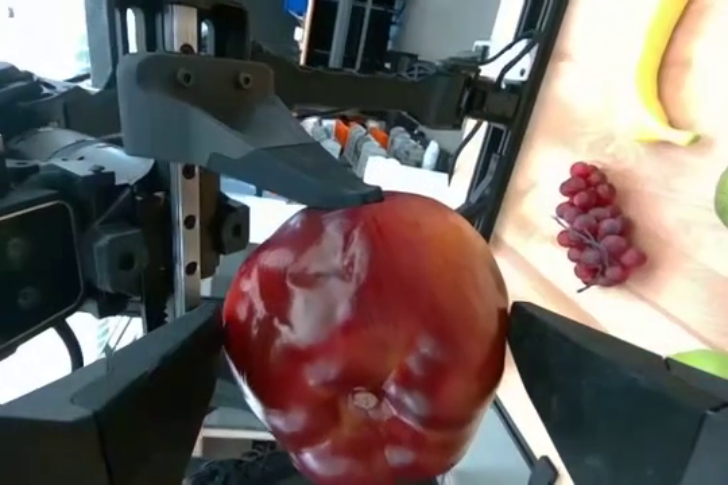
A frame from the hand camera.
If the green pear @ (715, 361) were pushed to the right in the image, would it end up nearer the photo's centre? no
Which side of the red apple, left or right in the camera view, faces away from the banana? left
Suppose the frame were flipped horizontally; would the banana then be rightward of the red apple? no
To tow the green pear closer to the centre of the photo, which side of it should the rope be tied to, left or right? left
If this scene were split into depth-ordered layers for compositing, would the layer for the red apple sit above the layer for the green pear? yes
